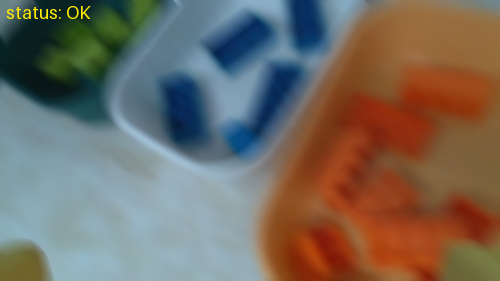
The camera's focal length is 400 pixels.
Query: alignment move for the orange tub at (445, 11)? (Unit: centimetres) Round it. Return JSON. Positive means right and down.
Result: {"right_cm": 16, "down_cm": -1}
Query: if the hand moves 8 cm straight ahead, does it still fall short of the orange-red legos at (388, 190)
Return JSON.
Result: {"result": true}
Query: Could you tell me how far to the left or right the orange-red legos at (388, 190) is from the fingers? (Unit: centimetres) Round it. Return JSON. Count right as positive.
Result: {"right_cm": 11}
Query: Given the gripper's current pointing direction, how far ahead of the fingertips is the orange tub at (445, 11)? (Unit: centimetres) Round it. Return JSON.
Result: {"result_cm": 24}
